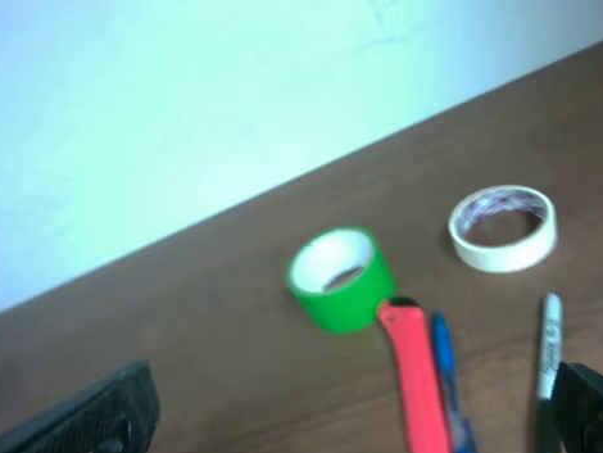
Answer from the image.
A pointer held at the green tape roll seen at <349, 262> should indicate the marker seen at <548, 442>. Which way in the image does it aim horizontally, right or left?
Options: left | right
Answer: right
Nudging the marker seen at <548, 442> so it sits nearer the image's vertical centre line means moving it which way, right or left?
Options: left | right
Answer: left
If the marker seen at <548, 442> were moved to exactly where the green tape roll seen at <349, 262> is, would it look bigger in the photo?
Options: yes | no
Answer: no
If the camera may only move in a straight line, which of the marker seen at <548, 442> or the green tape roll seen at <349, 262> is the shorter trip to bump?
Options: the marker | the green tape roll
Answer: the marker
